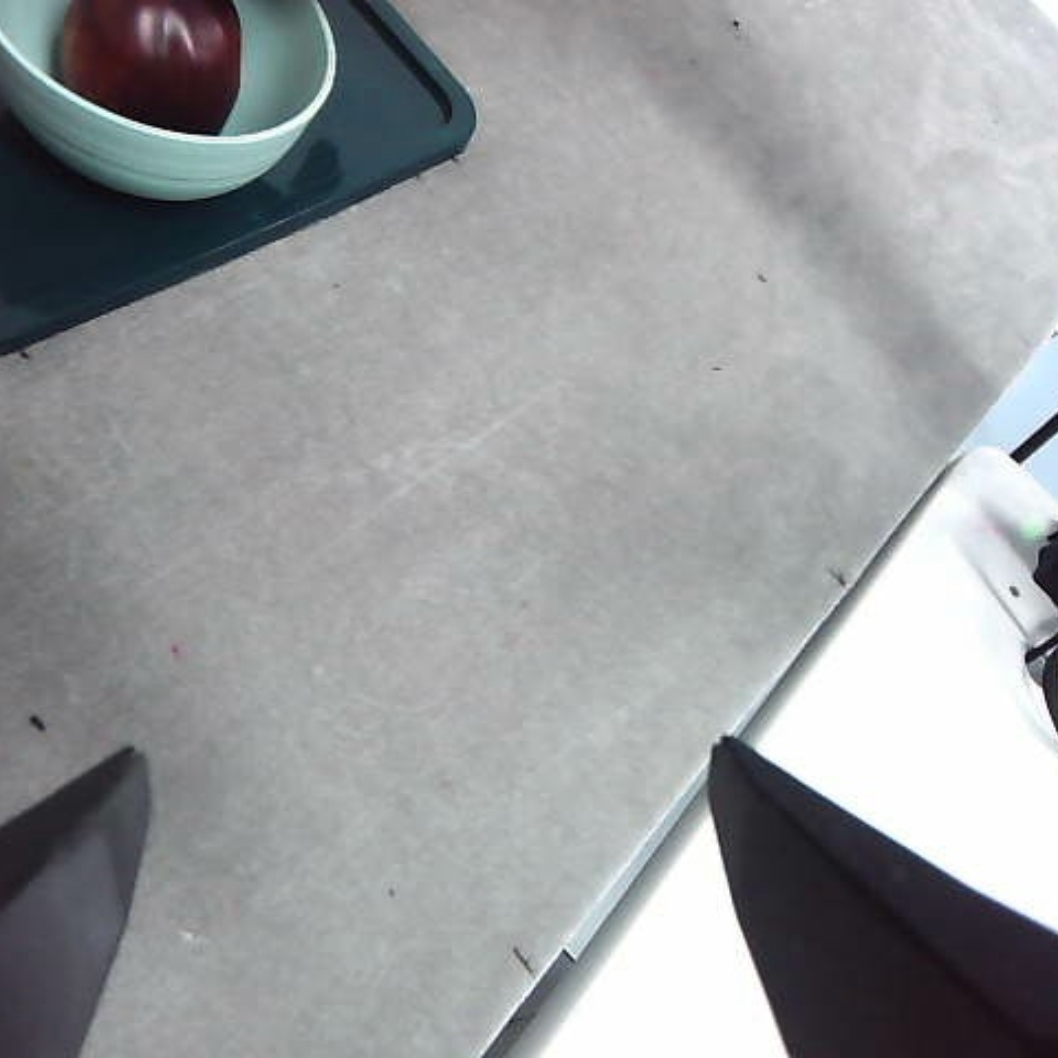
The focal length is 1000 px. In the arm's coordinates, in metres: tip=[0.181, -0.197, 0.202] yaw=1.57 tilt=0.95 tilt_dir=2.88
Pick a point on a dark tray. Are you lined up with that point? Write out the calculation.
Dark tray: at (27, 247)
Going straight down, the gripper lands at: (211, 975)
Gap right in the image ≈ -0.089 m
Gap up in the image ≈ 0.220 m
Image right, in the arm's axes = (cos(yaw), sin(yaw)) = (cos(1.57), sin(1.57)) = (0.001, 1.000)
Image up, in the arm's axes = (-sin(yaw), cos(yaw)) = (-1.000, 0.001)
Move = gap right × image right + gap up × image up = -0.089 × (0.001, 1.000) + 0.220 × (-1.000, 0.001) = (-0.220, -0.089) m
Goal = tip + move = (0.181, -0.197) + (-0.220, -0.089) = (-0.039, -0.286) m
Distance to move = √((-0.220)² + (-0.089)²) = 0.237 m
Lined up (within 0.02 m)? 0.237 ≥ 0.02, so no
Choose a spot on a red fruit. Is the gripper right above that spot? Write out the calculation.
Red fruit: at (155, 60)
Going straight down, the gripper lands at: (211, 975)
Gap right in the image ≈ -0.058 m
Gap up in the image ≈ 0.267 m
Image right, in the arm's axes = (cos(yaw), sin(yaw)) = (cos(1.57), sin(1.57)) = (0.001, 1.000)
Image up, in the arm's axes = (-sin(yaw), cos(yaw)) = (-1.000, 0.001)
Move = gap right × image right + gap up × image up = -0.058 × (0.001, 1.000) + 0.267 × (-1.000, 0.001) = (-0.267, -0.058) m
Goal = tip + move = (0.181, -0.197) + (-0.267, -0.058) = (-0.086, -0.255) m
Distance to move = √((-0.267)² + (-0.058)²) = 0.273 m
Lined up (within 0.02 m)? 0.273 ≥ 0.02, so no
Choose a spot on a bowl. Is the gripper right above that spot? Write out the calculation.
Bowl: at (120, 153)
Going straight down, the gripper lands at: (211, 975)
Gap right in the image ≈ -0.063 m
Gap up in the image ≈ 0.230 m
Image right, in the arm's axes = (cos(yaw), sin(yaw)) = (cos(1.57), sin(1.57)) = (0.001, 1.000)
Image up, in the arm's axes = (-sin(yaw), cos(yaw)) = (-1.000, 0.001)
Move = gap right × image right + gap up × image up = -0.063 × (0.001, 1.000) + 0.230 × (-1.000, 0.001) = (-0.230, -0.063) m
Goal = tip + move = (0.181, -0.197) + (-0.230, -0.063) = (-0.049, -0.260) m
Distance to move = √((-0.230)² + (-0.063)²) = 0.238 m
Lined up (within 0.02 m)? 0.238 ≥ 0.02, so no
